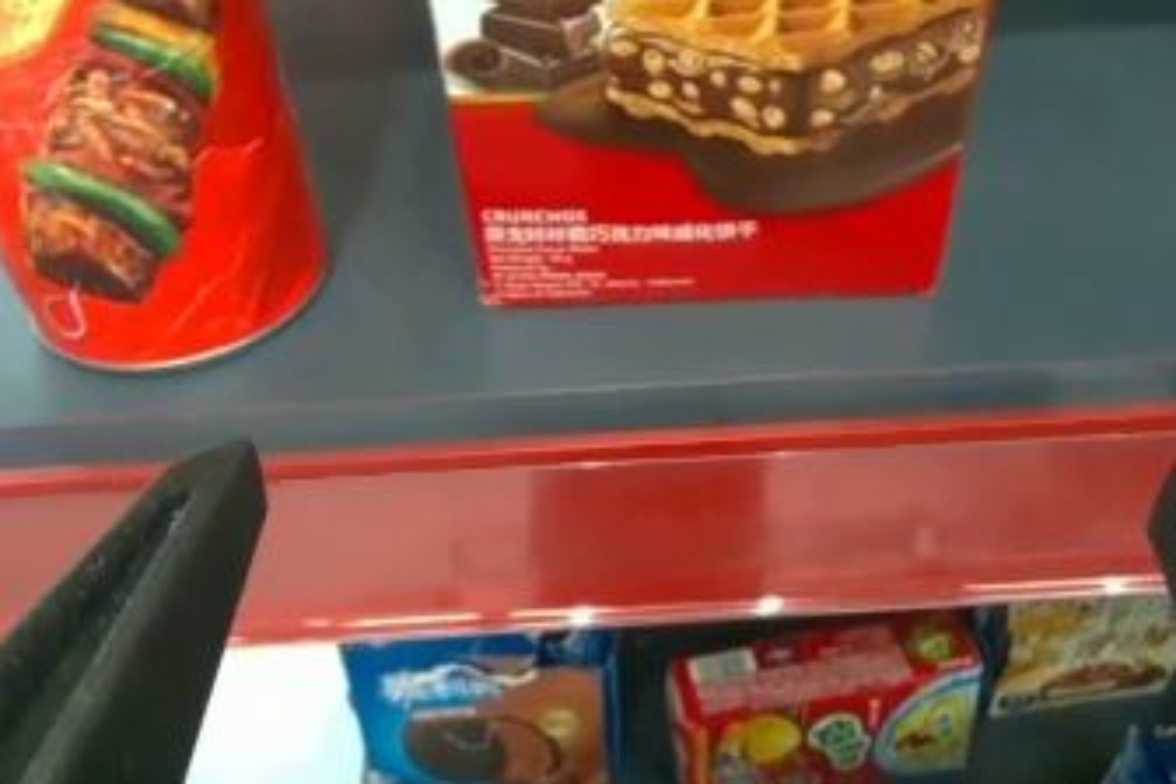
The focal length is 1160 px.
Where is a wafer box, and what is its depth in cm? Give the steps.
Position in the image: (712, 68)
Endpoints: (453, 108), (971, 108)
Apparent size = 971 - 453 = 518 px
Physical size ≈ 8.7 cm
Depth = focal length · physical size / apparent size = 1160 · 8.7 / 518 = 19.5 cm
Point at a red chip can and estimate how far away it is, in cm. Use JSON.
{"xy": [68, 33], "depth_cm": 17.6}
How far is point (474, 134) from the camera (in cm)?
19.8
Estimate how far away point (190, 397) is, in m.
0.214
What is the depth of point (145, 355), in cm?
21.6
